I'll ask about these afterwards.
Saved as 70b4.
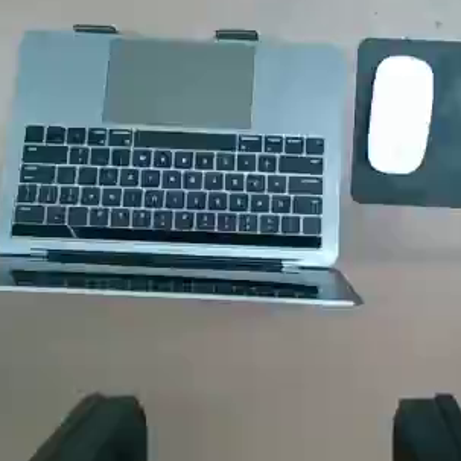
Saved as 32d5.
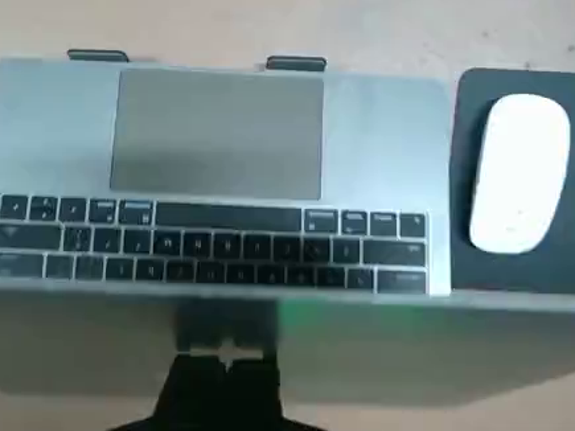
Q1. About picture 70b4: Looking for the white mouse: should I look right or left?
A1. Right.

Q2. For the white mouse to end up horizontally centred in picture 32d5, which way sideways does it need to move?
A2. Left.

